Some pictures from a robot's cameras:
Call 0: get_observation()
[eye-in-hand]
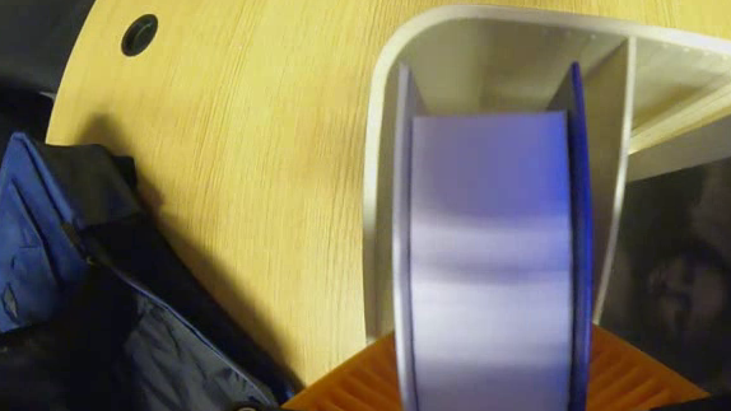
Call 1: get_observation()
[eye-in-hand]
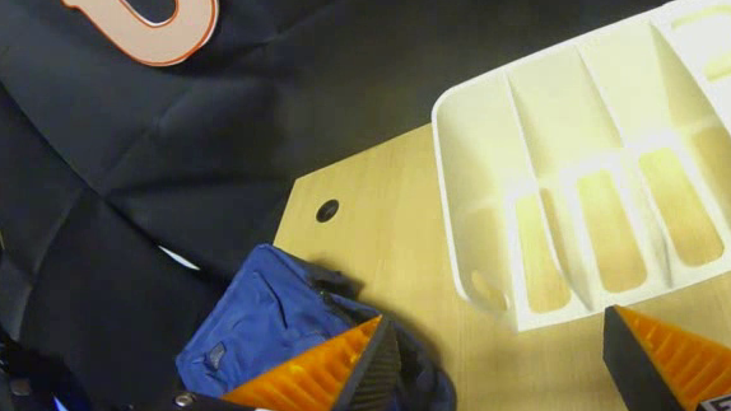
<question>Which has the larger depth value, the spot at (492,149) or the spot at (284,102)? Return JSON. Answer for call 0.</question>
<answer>{"result": "spot at (284,102)"}</answer>
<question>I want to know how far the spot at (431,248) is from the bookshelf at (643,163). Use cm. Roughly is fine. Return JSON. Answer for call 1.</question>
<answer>{"result_cm": 28}</answer>
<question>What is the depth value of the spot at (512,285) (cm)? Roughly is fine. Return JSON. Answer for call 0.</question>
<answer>{"result_cm": 8}</answer>
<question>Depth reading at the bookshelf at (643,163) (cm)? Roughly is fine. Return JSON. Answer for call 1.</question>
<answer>{"result_cm": 38}</answer>
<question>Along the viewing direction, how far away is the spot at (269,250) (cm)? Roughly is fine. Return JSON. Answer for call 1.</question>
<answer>{"result_cm": 51}</answer>
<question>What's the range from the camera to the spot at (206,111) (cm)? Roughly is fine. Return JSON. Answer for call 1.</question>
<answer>{"result_cm": 70}</answer>
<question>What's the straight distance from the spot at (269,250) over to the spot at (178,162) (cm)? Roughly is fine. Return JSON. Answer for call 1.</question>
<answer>{"result_cm": 37}</answer>
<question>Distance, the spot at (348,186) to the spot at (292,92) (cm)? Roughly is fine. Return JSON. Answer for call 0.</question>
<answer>{"result_cm": 10}</answer>
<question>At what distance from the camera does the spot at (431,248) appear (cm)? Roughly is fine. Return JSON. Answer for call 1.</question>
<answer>{"result_cm": 51}</answer>
